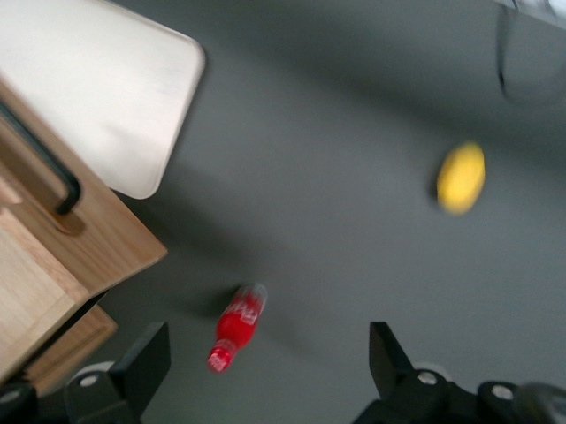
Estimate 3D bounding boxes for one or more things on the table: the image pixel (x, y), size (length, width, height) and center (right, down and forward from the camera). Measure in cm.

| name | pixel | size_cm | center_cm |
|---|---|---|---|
| red soda bottle | [236, 326] | [5.0, 4.5, 17.8] | [-5.7, 15.3, 49.1] |
| yellow lemon | [460, 181] | [10.6, 5.9, 4.5] | [25.8, -5.1, 49.7] |

